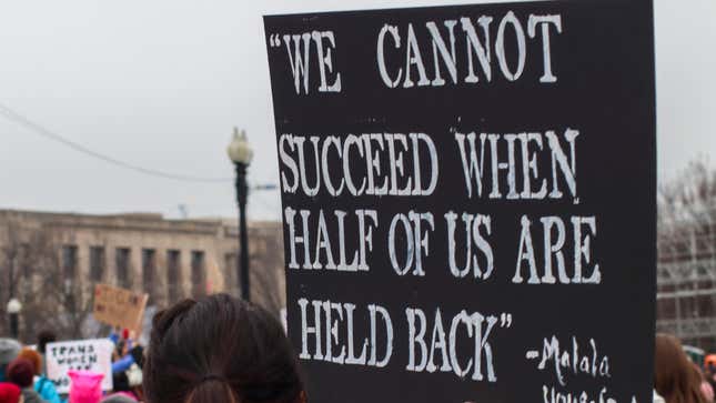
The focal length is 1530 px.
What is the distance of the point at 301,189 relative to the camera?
178 inches

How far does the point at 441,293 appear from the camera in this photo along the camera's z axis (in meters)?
4.26

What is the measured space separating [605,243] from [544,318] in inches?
10.6

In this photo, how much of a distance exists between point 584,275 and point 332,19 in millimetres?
1102

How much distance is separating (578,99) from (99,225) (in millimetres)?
72390

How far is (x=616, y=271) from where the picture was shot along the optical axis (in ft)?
12.9

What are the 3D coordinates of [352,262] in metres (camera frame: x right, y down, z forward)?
(-0.02, 0.18, 4.43)

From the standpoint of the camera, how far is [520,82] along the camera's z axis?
163 inches

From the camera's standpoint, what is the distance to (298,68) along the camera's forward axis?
4.54 m

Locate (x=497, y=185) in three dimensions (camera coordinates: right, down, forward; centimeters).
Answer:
(38, -4, 418)

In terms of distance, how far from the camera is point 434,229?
4285 mm

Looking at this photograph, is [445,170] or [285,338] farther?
[445,170]

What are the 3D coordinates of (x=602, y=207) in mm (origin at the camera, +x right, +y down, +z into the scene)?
(631, 14, 3959)

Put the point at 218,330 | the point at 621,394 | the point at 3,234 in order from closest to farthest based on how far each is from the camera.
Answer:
1. the point at 218,330
2. the point at 621,394
3. the point at 3,234

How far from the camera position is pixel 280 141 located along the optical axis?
4.56 meters

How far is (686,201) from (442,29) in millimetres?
59130

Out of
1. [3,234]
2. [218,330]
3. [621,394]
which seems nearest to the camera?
[218,330]

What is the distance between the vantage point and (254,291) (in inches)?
2591

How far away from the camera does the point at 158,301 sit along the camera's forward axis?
66375 mm

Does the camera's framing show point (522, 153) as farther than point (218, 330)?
Yes

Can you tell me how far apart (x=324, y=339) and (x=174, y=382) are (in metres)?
1.57

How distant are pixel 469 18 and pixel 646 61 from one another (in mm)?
564

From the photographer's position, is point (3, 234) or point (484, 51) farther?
point (3, 234)
